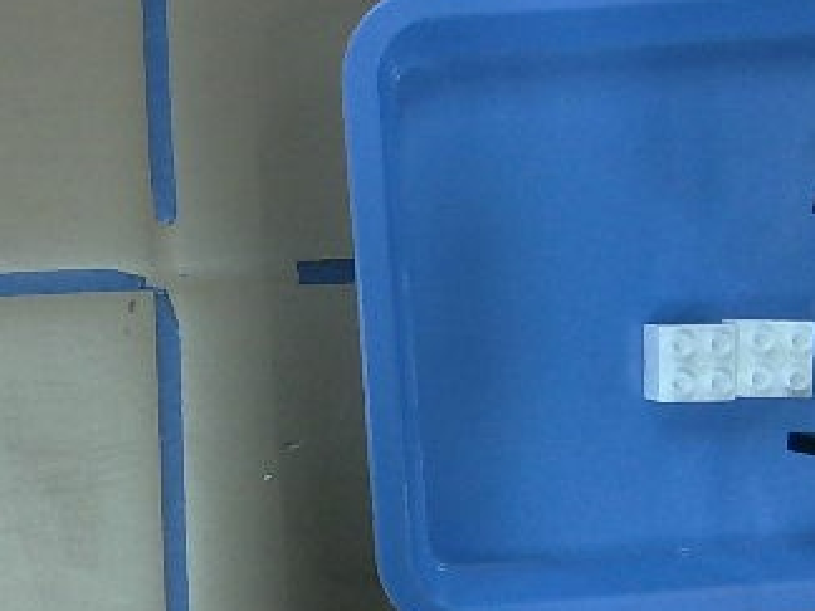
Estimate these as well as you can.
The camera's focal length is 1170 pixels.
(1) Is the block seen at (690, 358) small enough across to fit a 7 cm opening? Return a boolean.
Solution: True
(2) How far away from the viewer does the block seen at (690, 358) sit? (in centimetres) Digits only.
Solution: 48.5
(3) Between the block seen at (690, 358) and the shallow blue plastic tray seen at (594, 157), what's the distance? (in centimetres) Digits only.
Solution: 9.4
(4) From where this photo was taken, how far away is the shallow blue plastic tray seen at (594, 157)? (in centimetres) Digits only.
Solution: 49.9
